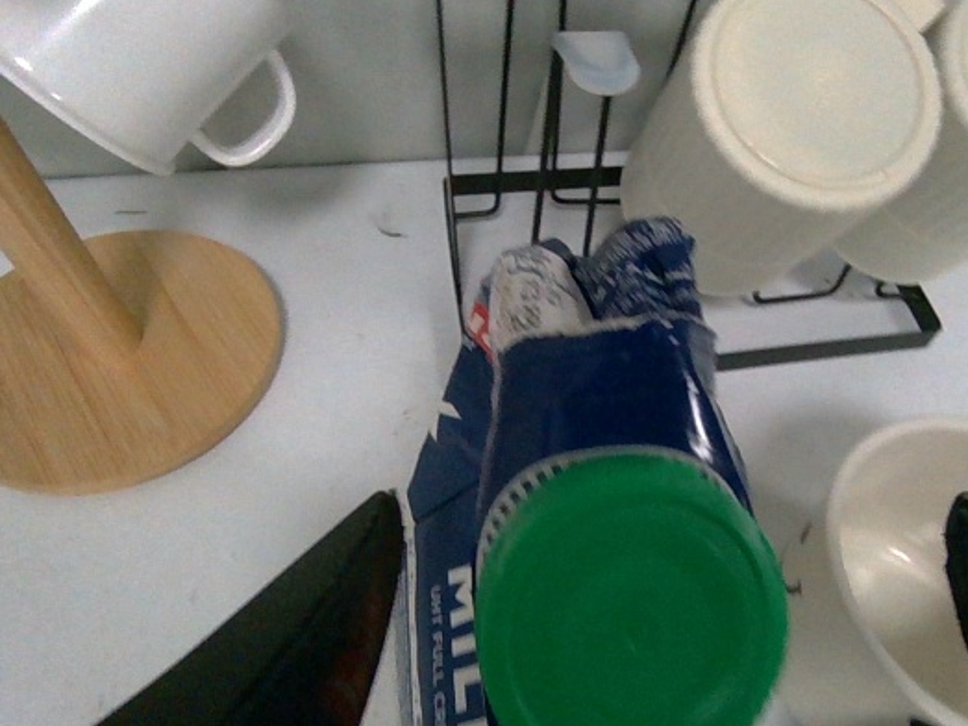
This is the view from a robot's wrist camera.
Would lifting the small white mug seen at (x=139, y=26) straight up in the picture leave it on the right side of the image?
no
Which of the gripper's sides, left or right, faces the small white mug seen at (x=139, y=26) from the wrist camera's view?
left
